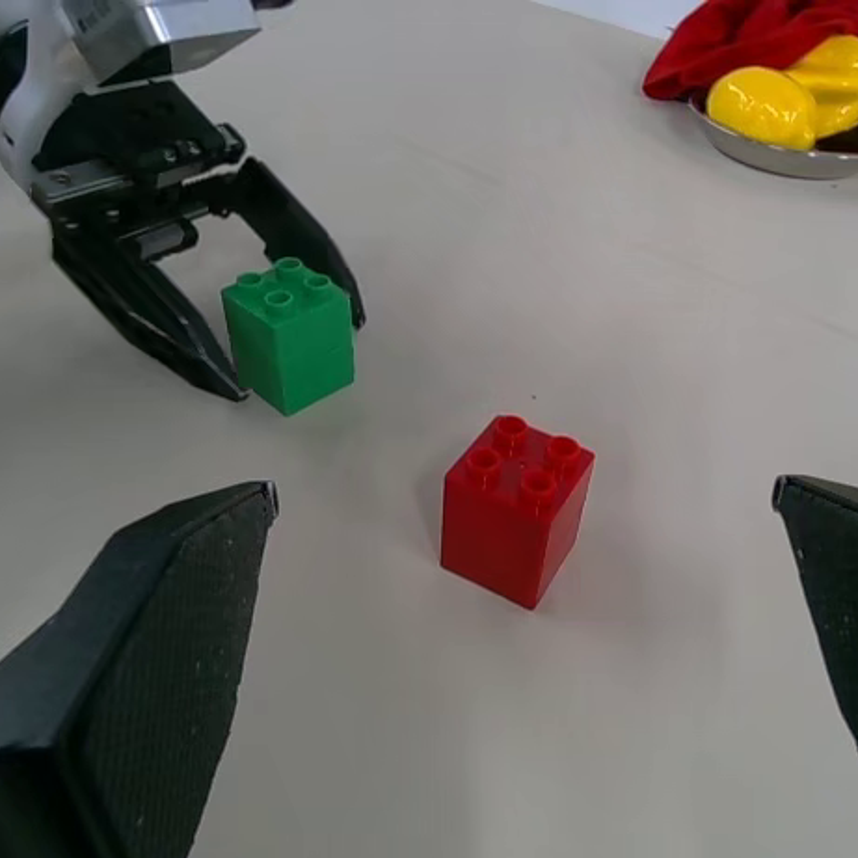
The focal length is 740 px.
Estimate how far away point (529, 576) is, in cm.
20.0
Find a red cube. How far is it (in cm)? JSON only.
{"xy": [516, 492], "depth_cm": 19.0}
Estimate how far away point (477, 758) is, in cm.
17.8
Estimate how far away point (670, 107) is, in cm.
54.6
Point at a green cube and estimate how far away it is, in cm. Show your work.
Position in the image: (289, 321)
Opposite edges: (278, 262), (307, 406)
Size in the image = √((307 − 278)² + (406 − 262)²) = 147 px
Real size ≈ 5.0 cm
Depth = focal length × real size / size in the image = 740 × 5.0 / 147 = 25.2 cm
